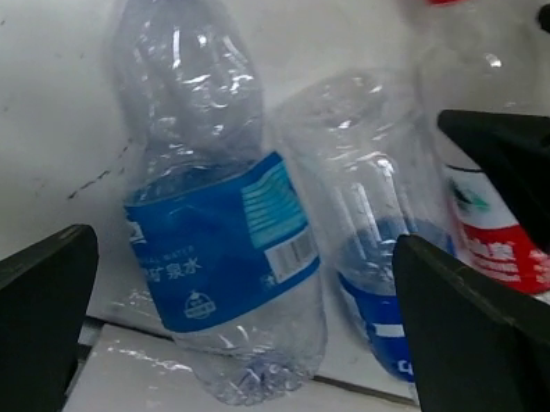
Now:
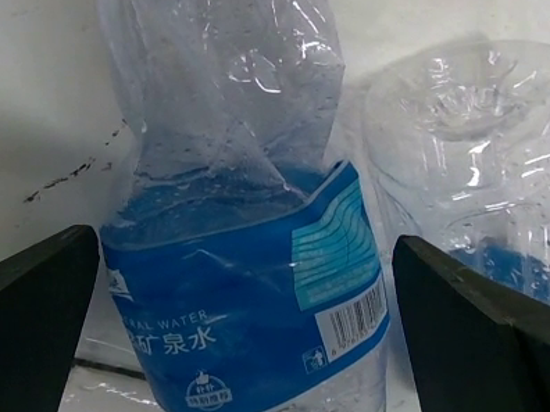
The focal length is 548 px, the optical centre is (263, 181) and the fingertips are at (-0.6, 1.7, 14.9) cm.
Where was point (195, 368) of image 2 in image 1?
[189, 288]
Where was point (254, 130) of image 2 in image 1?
[212, 130]
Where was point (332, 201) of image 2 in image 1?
[267, 172]
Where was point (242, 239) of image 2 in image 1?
[211, 194]
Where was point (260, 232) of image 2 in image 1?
[221, 188]
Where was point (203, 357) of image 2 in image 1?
[194, 279]
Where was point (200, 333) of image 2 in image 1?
[191, 262]
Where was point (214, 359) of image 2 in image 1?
[201, 280]
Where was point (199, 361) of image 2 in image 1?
[191, 282]
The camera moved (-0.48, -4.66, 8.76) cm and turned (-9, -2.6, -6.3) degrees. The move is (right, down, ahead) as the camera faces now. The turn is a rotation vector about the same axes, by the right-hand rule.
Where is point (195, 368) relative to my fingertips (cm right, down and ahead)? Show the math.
In image 1: (189, 288)
Lens distortion: small
With the camera's turn undone = (189, 288) rotated by (9, 2.6, 6.3) degrees = (209, 193)
Shift in y = 193 - 368 = -175 px
Pixels from centre = 193 - 181 = 12 px
Depth = (focal length * move down - pixels from centre * move ahead) / shift = (548 * (-4.66) - 12 * 8.76) / (-175) = (-2553.68 - 105.12) / (-175) = -2658.8 / (-175) = 15.2 cm
Right of the camera = (x - centre x) * depth / focal length = (195 - 263) * 15.2 / 548 = -1.9 cm
Down from the camera = (y - centre y) * depth / focal length = (368 - 181) * 15.2 / 548 = 5.2 cm
Offset = (right, down, depth) - fingertips = (-1.9, 5.2, 15.2) - (-0.6, 1.7, 14.9) = (-1.3, 3.5, 0.3) cm
Between the fingers? no
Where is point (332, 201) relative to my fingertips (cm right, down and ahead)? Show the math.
In image 1: (267, 172)
Lens distortion: small
With the camera's turn undone = (267, 172) rotated by (9, 2.6, 6.3) degrees = (298, 87)
Shift in y = 87 - 201 = -114 px
Pixels from centre = 87 - 181 = -94 px
Depth = (focal length * move down - pixels from centre * move ahead) / shift = (548 * (-4.66) - (-94) * 8.76) / (-114) = (-2553.68 - (-823.44)) / (-114) = -1730.24 / (-114) = 15.2 cm
Right of the camera = (x - centre x) * depth / focal length = (332 - 263) * 15.2 / 548 = 1.9 cm
Down from the camera = (y - centre y) * depth / focal length = (201 - 181) * 15.2 / 548 = 0.6 cm
Offset = (right, down, depth) - fingertips = (1.9, 0.6, 15.2) - (-0.6, 1.7, 14.9) = (2.5, -1.1, 0.3) cm
Between the fingers? maybe
